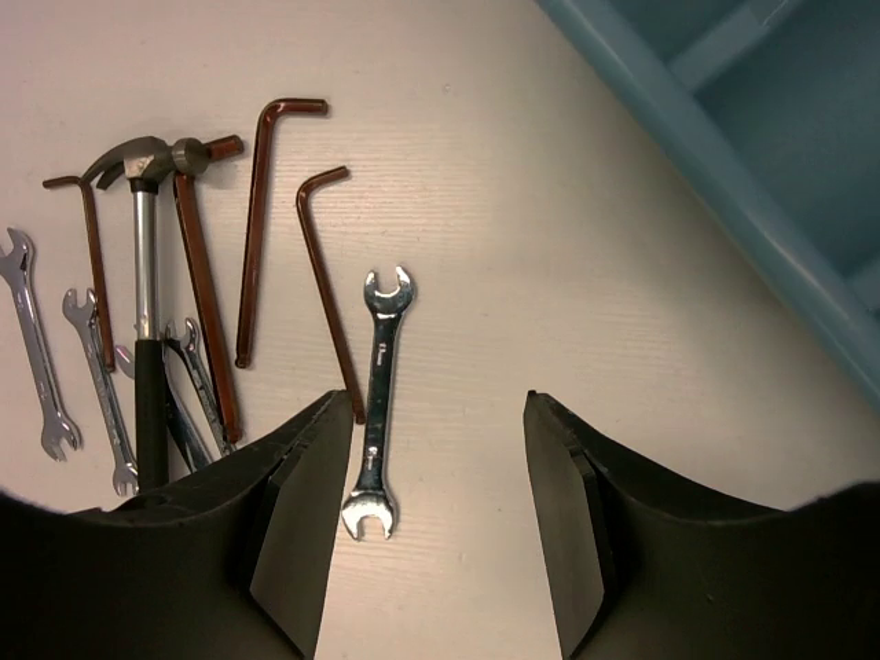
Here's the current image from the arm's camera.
Quick one: left or right to back the gripper off from the silver wrench located at (84, 316)? right
Assess: does a 500mm forward motion of the gripper leave the fingertips short of the hex key located at (285, 106)? (Y/N) N.
The hex key located at (285, 106) stays where it is. Does the silver wrench located at (84, 316) need to move up or down in the image to get there? up
Horizontal direction for moving the silver wrench located at (84, 316) to the hex key located at (285, 106)? (left/right) right
